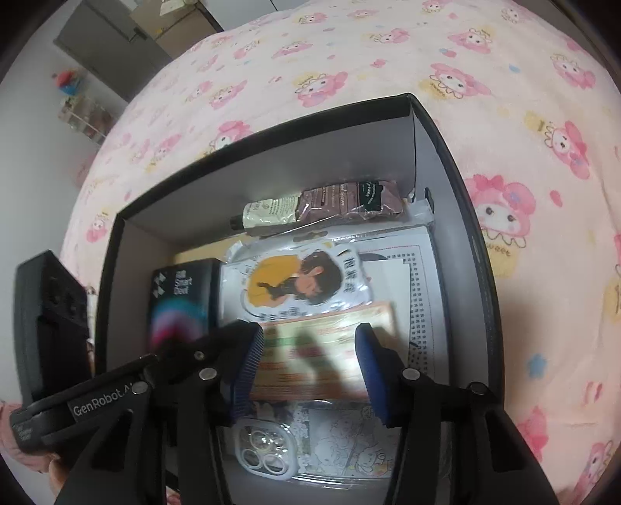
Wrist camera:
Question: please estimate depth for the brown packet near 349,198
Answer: 6.7 in

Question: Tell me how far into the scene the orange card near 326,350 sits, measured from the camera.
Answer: 5.6 in

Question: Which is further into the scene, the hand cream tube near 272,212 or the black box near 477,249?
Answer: the hand cream tube

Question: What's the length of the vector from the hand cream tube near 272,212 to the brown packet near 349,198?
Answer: 2.5 in

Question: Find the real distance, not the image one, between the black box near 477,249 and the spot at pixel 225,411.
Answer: 4.2 in

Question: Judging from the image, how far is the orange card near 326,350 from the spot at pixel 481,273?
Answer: 3.9 in

